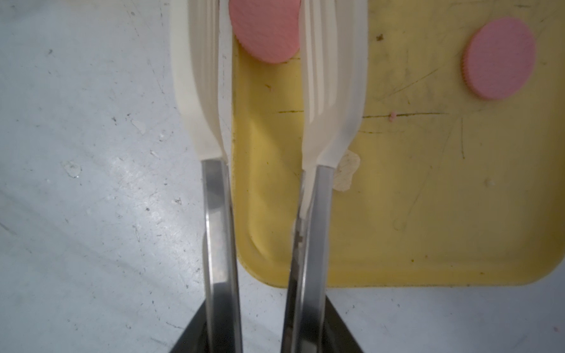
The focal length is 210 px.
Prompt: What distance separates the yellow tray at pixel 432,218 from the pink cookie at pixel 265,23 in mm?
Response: 151 mm

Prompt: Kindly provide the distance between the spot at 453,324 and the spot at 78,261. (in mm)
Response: 263 mm

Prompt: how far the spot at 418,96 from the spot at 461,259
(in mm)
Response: 109 mm

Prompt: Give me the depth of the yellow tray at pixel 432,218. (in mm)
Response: 149 mm

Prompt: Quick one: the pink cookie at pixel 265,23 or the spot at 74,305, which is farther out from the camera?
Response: The spot at 74,305

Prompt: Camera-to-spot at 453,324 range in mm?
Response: 168 mm

